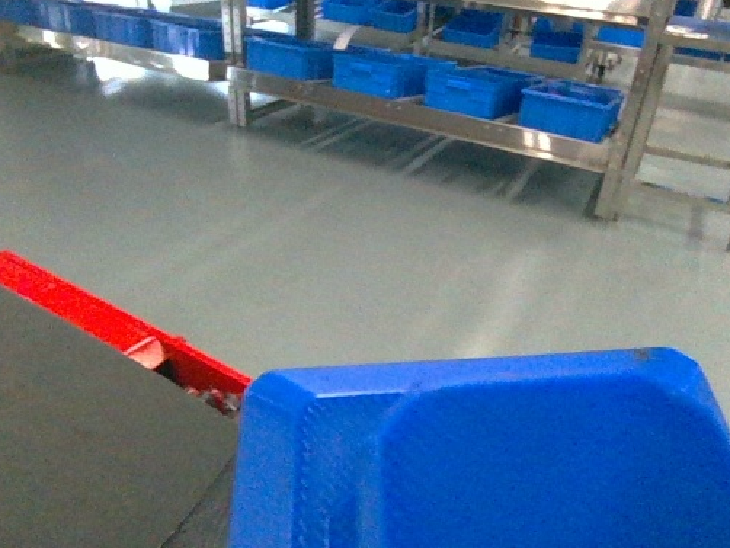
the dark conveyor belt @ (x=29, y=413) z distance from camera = 40.9 cm
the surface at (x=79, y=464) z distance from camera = 37.5 cm
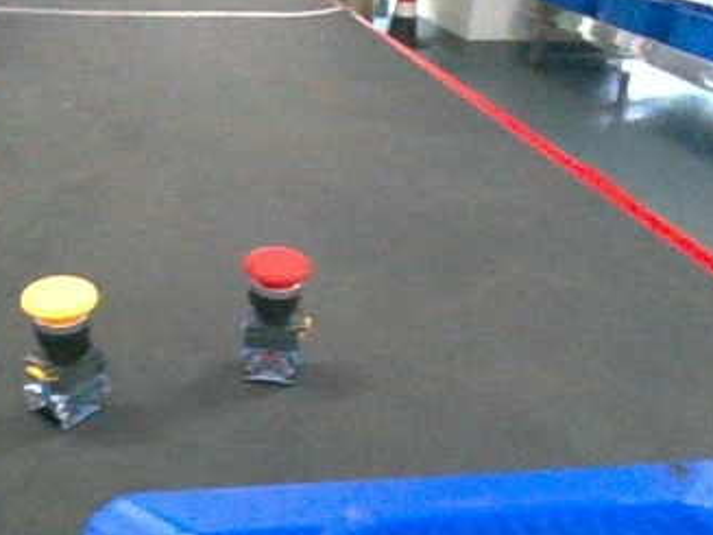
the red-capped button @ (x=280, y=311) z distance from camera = 52.4 cm
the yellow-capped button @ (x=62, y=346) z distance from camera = 46.5 cm
